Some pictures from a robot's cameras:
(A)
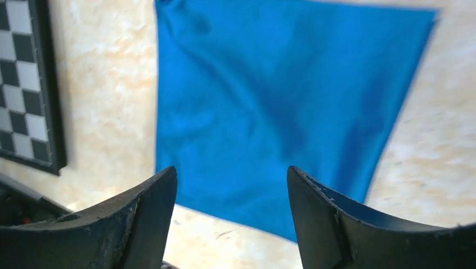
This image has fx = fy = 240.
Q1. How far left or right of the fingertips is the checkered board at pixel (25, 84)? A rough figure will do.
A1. left by 281 mm

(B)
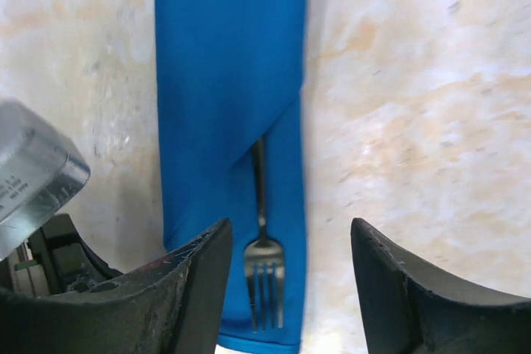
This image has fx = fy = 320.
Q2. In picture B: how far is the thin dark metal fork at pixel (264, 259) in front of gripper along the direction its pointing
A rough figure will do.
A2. about 17 mm

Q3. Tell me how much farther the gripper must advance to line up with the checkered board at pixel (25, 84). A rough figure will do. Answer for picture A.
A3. about 181 mm

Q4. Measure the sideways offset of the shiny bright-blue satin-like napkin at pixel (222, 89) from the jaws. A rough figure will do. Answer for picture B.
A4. left by 38 mm

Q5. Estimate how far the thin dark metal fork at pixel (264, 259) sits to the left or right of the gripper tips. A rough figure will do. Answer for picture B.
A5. left by 20 mm

